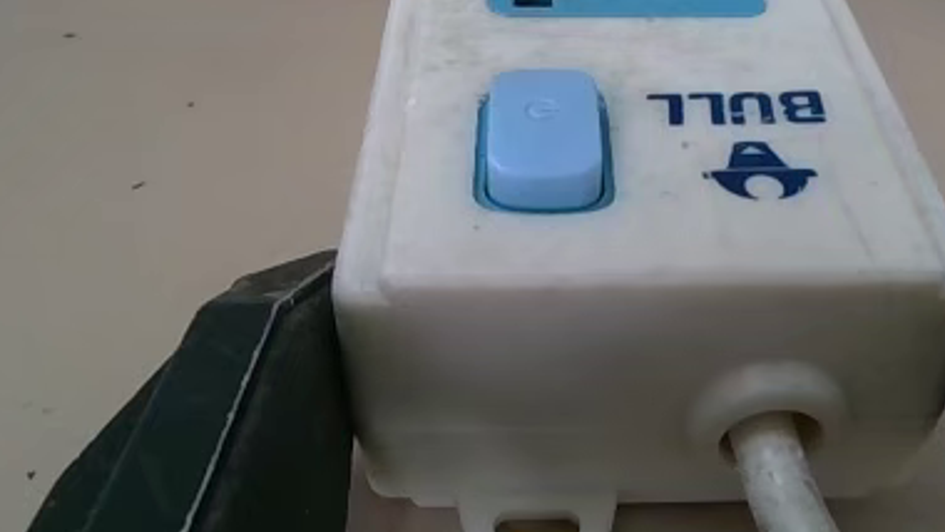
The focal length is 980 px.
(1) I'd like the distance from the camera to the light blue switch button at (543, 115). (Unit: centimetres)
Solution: ~9 centimetres.
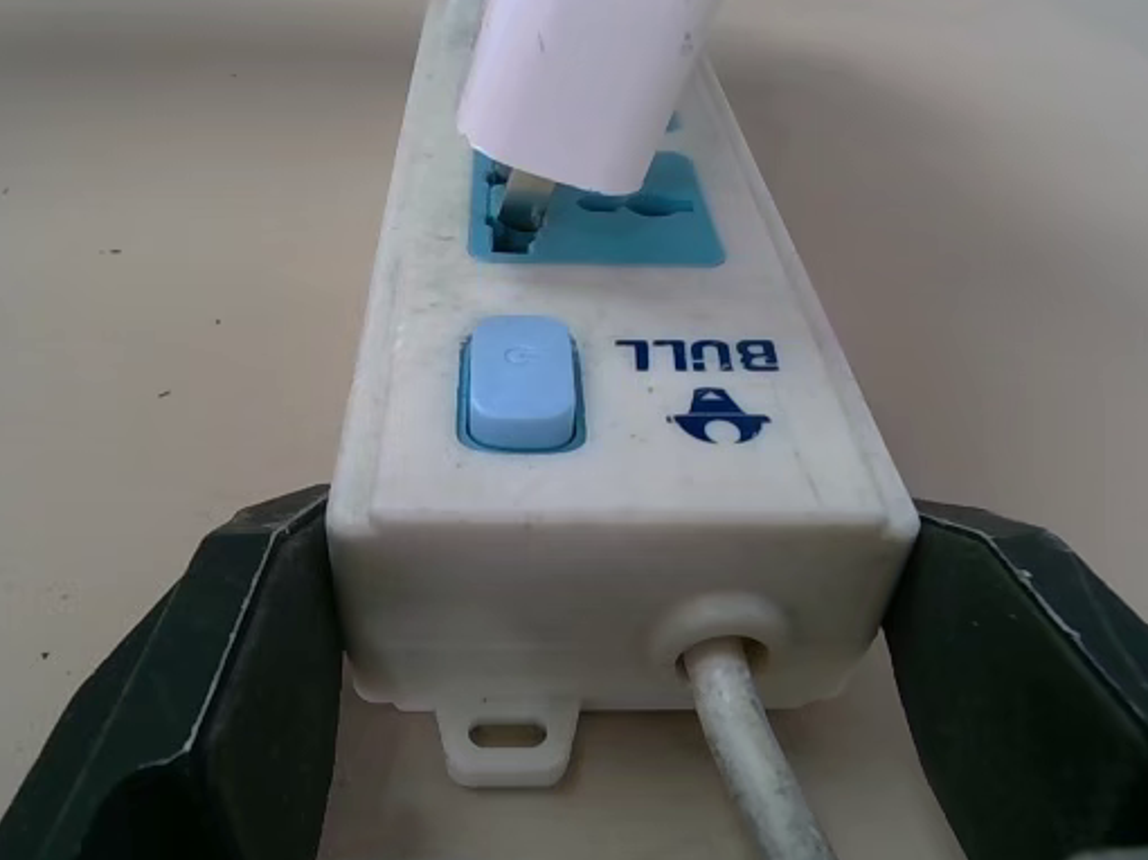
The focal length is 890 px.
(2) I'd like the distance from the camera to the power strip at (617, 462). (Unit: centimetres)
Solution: ~8 centimetres.
